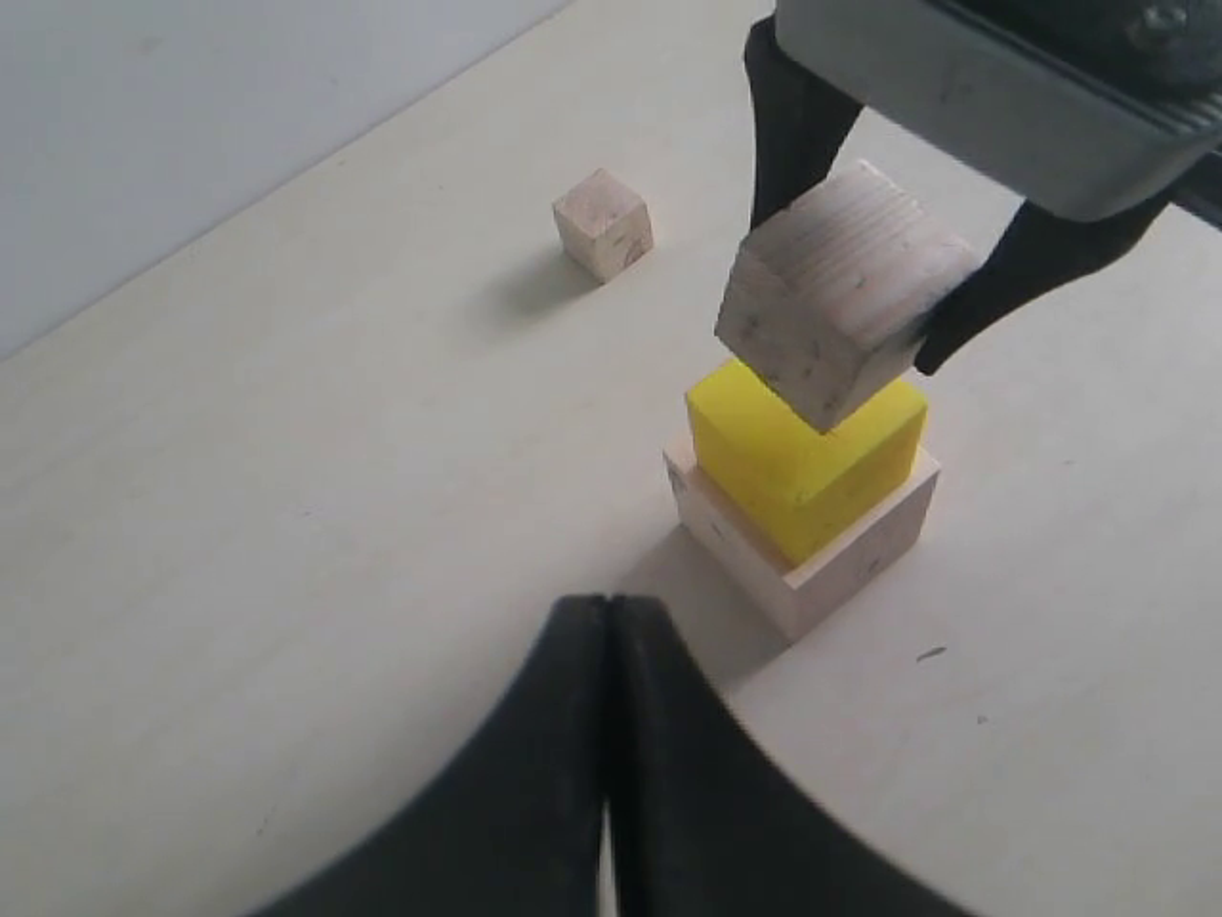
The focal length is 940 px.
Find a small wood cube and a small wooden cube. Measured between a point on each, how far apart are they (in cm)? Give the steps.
Small wood cube: at (833, 285), depth ≈ 24.1 cm
Small wooden cube: at (604, 228), depth ≈ 51.2 cm
Offset in the image plane ≈ 9.1 cm
Depth offset = 51.2 - 24.1 = 27.1 cm
Total distance = √(offset in the image plane² + depth offset²) = √(9.1² + 27.1²) = 28.6 cm
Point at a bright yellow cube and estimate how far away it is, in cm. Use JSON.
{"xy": [804, 482], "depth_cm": 31.3}
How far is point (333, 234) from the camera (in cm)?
60.3
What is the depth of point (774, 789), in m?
0.076
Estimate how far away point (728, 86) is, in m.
0.606
